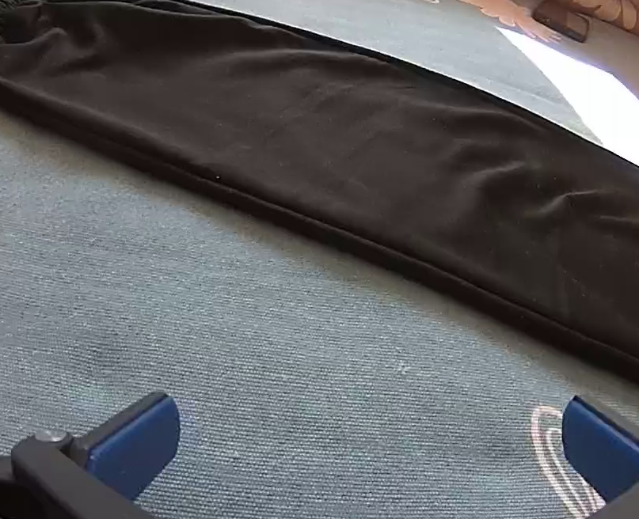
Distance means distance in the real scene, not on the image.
> Kindly provide the distance between the spot at (508,43) and the spot at (488,392). Roughly is fine.
About 42 cm
> farther from camera: the spot at (219,195) than the spot at (619,475)? (yes/no)
Yes
> how much further back is the spot at (508,43) compared to the spot at (488,392)
Roughly is fine.
About 31 cm
> Give me the depth of the spot at (489,469). Roughly is fine.
About 18 cm
